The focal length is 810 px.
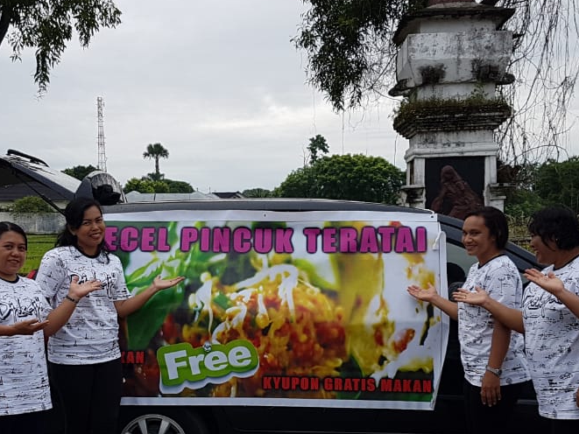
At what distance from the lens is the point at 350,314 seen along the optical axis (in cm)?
452

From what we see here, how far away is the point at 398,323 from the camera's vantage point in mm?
4498

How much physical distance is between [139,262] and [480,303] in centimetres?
197

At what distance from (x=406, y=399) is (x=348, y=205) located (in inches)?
46.9

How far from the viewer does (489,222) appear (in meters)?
4.00

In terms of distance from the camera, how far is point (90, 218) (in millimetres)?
4270

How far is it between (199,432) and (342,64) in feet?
26.6

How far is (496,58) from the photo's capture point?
8534 mm

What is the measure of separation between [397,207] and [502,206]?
13.3 feet

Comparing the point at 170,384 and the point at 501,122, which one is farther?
the point at 501,122

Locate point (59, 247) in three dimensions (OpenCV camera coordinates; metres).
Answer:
(-1.24, 0.17, 4.33)

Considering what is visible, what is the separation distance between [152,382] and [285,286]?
949 millimetres

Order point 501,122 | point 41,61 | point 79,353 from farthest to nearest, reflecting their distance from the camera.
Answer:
point 41,61 → point 501,122 → point 79,353

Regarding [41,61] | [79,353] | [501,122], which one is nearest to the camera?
[79,353]

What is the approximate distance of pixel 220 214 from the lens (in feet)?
15.6

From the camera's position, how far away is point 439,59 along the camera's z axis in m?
8.57

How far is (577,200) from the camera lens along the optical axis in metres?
11.1

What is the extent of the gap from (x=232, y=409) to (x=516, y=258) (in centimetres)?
187

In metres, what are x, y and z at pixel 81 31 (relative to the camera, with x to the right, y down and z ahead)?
(-2.89, -2.56, 11.42)

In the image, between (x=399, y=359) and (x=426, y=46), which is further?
(x=426, y=46)

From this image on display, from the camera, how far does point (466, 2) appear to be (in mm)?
8714

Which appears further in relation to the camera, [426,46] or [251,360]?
[426,46]

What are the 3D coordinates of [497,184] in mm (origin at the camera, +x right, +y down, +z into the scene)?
(2196, -334, 8614)
